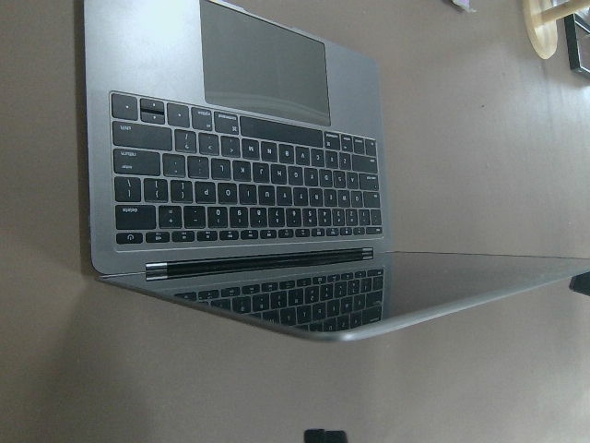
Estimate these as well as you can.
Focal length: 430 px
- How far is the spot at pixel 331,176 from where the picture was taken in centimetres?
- 41.1 centimeters
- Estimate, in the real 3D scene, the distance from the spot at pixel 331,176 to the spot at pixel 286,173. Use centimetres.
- 5.6 centimeters
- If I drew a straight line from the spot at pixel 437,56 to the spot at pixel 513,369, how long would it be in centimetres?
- 47.4 centimeters
